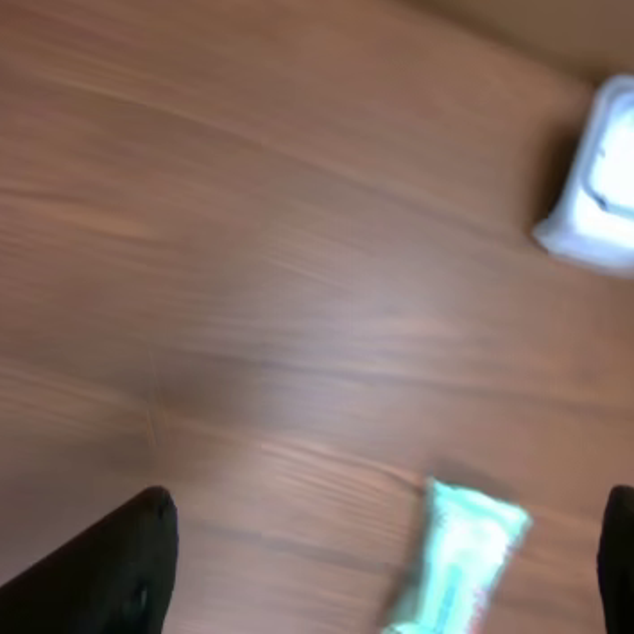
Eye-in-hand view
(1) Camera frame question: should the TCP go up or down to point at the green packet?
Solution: down
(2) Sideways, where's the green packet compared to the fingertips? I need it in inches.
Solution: right: 3.0 in
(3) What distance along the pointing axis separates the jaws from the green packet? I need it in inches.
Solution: approximately 10.3 in
